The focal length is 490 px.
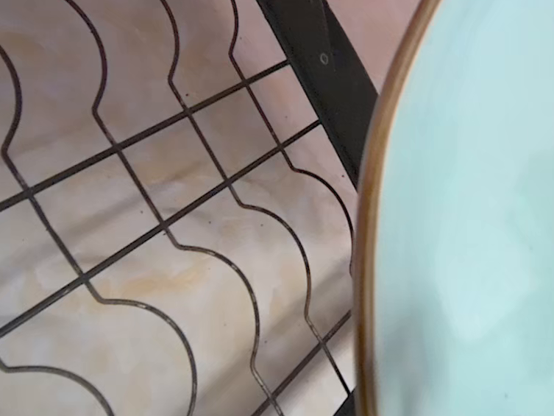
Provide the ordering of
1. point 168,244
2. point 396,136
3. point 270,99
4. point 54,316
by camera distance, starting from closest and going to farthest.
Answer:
point 396,136
point 54,316
point 168,244
point 270,99

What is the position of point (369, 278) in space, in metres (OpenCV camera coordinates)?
(0.016, 0.011, 0.085)

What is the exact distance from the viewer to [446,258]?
102 millimetres

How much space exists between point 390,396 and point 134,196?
7.25 inches

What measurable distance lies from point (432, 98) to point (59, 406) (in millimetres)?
202

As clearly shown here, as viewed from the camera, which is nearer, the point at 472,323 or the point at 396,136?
the point at 396,136

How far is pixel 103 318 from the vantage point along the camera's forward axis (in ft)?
0.79

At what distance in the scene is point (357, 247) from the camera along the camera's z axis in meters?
0.09

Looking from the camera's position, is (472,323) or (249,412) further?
(249,412)

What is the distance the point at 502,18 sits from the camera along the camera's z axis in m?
0.10

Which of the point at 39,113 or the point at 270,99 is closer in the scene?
the point at 39,113

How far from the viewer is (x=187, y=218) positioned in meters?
0.26

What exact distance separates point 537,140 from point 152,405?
0.652 feet

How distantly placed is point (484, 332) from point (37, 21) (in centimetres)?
22.4

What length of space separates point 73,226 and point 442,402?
18.2 centimetres

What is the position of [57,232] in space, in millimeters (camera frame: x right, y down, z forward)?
(-87, 8, 236)

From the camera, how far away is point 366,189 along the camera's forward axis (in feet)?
0.28

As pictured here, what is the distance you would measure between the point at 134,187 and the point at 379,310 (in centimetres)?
18.5

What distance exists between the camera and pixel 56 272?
0.23m

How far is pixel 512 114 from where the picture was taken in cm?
11.1

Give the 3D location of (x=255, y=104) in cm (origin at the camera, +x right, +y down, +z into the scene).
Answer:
(-0.9, -5.5, 28.6)

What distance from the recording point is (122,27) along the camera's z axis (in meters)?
0.26

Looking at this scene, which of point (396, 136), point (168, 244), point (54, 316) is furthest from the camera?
point (168, 244)
